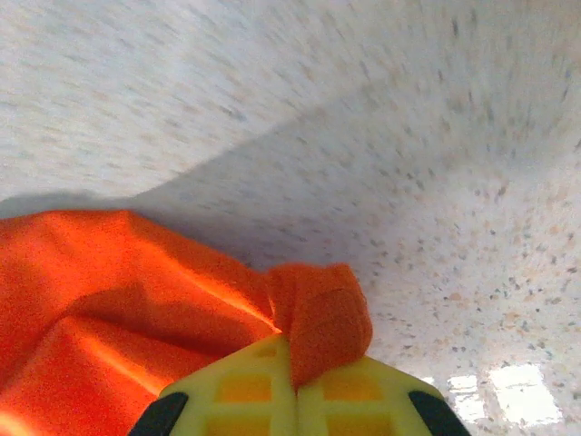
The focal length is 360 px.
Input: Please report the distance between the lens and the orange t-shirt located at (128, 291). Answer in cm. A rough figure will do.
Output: 19
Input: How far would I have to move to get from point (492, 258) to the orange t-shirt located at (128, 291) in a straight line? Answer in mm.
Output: 174
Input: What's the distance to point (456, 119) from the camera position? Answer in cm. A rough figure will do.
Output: 14
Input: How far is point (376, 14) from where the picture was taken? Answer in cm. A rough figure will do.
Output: 14
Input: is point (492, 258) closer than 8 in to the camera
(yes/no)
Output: yes
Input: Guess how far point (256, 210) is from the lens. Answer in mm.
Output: 166
